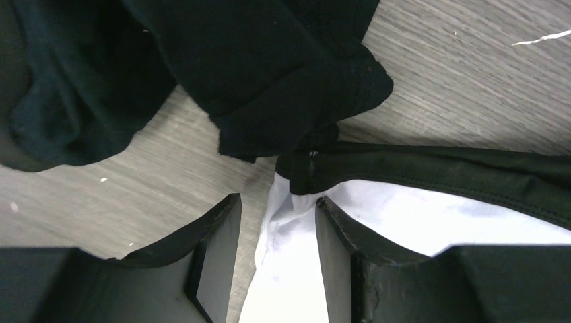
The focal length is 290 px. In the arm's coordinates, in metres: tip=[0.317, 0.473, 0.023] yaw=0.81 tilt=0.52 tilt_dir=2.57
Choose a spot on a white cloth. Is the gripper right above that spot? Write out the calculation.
White cloth: at (429, 220)
Spot straight below the gripper: (276, 197)
Gap right in the picture: about 0.078 m
Gap up in the picture: about -0.009 m
Picture right, in the arm's axes = (cos(yaw), sin(yaw)) = (cos(0.81), sin(0.81)) = (0.689, 0.724)
Picture up, in the arm's axes = (-sin(yaw), cos(yaw)) = (-0.724, 0.689)
Move = gap right * picture right + gap up * picture up = 0.078 * (0.689, 0.724) + (-0.009) * (-0.724, 0.689) = (0.060, 0.050) m
Goal = tip + move = (0.317, 0.473) + (0.060, 0.050) = (0.377, 0.523) m
Distance to move = sqrt(0.060^2 + 0.050^2) = 0.078 m
Lined up (within 0.02 m)? 0.078 >= 0.02, so no
